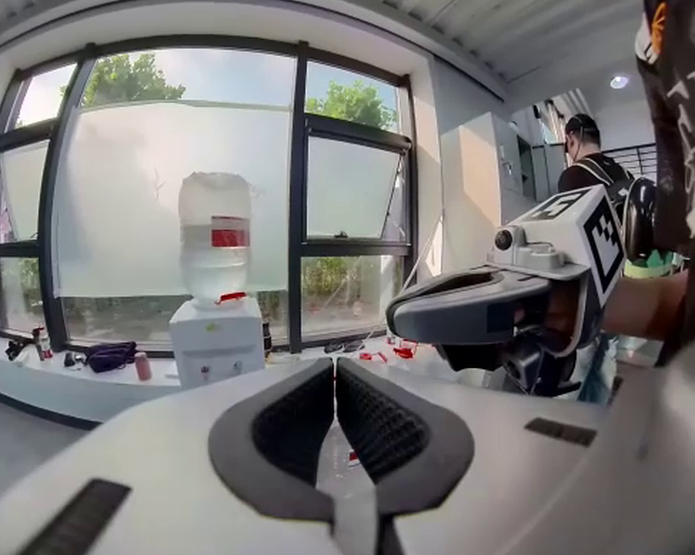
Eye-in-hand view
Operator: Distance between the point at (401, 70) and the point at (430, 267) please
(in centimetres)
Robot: Roughly 173.4 cm.
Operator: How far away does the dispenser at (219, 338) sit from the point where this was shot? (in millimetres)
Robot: Its depth is about 632 mm.
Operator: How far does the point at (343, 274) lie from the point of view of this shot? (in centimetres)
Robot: Around 157.8 cm.
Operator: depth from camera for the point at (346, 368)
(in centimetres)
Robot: I'd estimate 10.6 cm.
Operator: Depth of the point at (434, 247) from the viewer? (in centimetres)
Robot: The point at (434, 247) sits about 150.2 cm away.
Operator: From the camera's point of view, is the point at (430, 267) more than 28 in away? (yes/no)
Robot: Yes.
